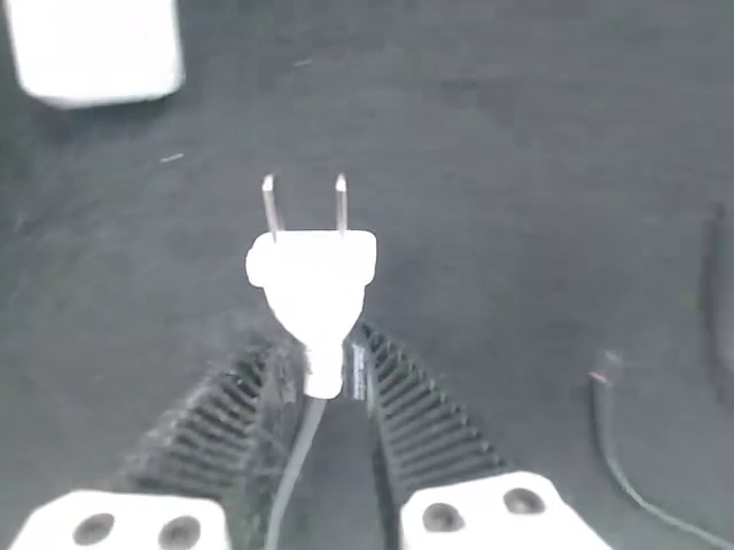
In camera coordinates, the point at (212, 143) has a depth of 15.1 centimeters.
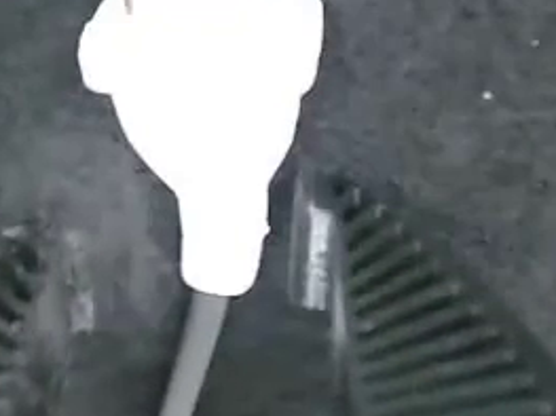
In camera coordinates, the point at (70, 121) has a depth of 10.6 centimeters.
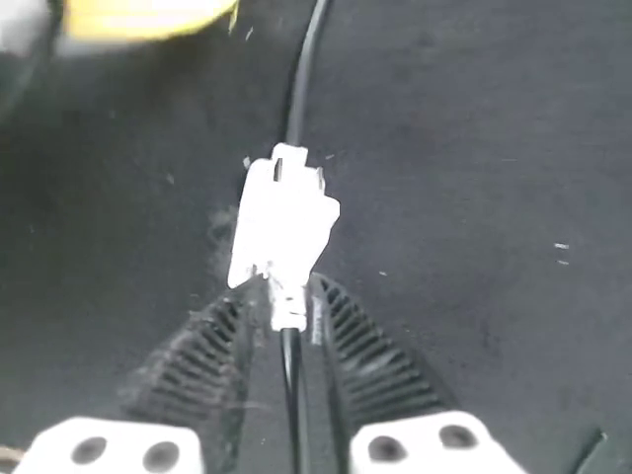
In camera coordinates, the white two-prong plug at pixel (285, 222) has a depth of 14.5 centimeters.
